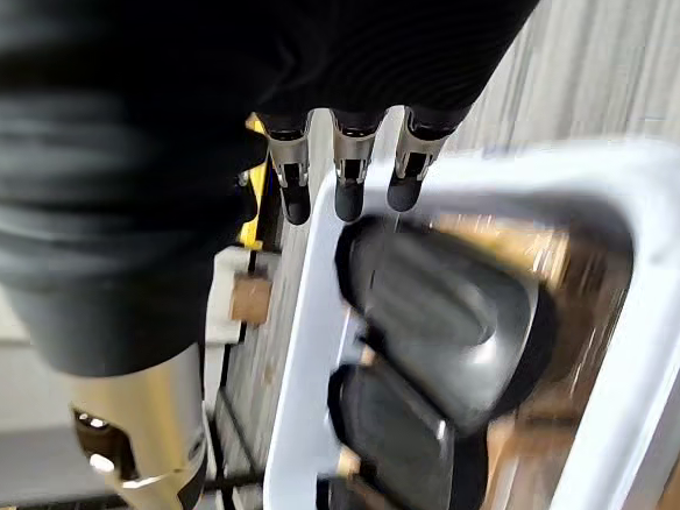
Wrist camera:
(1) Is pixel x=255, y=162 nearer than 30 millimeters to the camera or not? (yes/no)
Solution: No
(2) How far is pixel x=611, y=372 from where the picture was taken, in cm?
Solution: 16.2 centimeters
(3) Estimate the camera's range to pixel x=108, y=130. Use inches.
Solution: 1.9 inches
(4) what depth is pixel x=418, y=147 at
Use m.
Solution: 0.134 meters
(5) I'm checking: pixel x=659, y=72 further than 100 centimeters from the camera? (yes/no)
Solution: No
